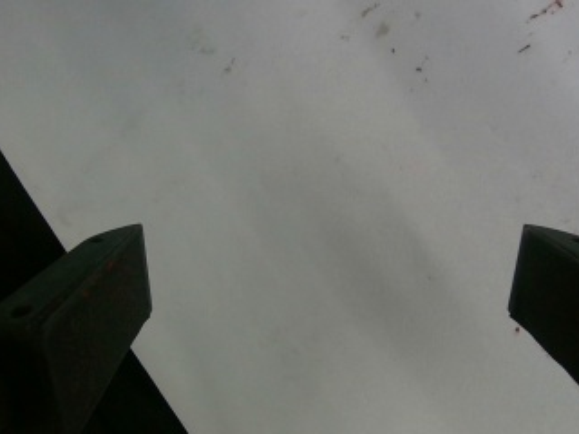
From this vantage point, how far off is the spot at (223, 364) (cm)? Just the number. 18.9
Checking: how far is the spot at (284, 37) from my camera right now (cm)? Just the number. 17.2
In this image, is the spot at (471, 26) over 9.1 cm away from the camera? Yep
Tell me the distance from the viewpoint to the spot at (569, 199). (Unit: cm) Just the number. 15.7
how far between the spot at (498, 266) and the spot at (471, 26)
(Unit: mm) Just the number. 100
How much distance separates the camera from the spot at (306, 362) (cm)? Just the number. 18.1
